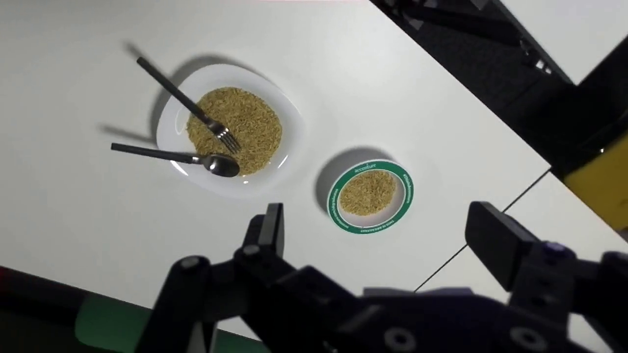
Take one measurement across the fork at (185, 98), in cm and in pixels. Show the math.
Physical size: about 19.7 cm
Opposite edges: (140, 56), (239, 150)
Size in the image = sqrt((239 - 140)^2 + (150 - 56)^2) = 137 px
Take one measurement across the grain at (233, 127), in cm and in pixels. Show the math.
Physical size: about 12.5 cm
Opposite edges: (206, 114), (276, 149)
Size in the image = sqrt((276 - 206)^2 + (149 - 114)^2) = 78 px
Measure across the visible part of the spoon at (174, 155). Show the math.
Physical size: about 19.0 cm
Opposite edges: (112, 143), (239, 168)
Size in the image = sqrt((239 - 112)^2 + (168 - 143)^2) = 129 px
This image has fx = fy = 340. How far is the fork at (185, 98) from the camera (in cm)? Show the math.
Depth = focal length * physical size / size in the image = 340 * 19.7 / 137 = 48.9 cm
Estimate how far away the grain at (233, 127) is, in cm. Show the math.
Depth = focal length * physical size / size in the image = 340 * 12.5 / 78 = 54.5 cm
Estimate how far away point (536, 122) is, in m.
1.615
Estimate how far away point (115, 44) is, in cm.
46.8
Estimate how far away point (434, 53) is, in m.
1.384
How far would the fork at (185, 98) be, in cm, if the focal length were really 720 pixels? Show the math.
Depth = focal length * physical size / size in the image = 720 * 19.7 / 137 = 103.5 cm
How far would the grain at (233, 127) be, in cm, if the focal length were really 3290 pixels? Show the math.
Depth = focal length * physical size / size in the image = 3290 * 12.5 / 78 = 527.2 cm
